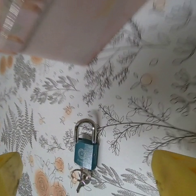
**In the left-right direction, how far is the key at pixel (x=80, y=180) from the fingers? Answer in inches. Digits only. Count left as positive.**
+0.2

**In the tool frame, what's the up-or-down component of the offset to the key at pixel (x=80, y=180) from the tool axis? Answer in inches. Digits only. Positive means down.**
+3.1

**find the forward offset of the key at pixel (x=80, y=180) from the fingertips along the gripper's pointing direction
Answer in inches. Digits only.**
1.8

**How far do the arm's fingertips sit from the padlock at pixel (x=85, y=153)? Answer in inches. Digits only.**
2.5

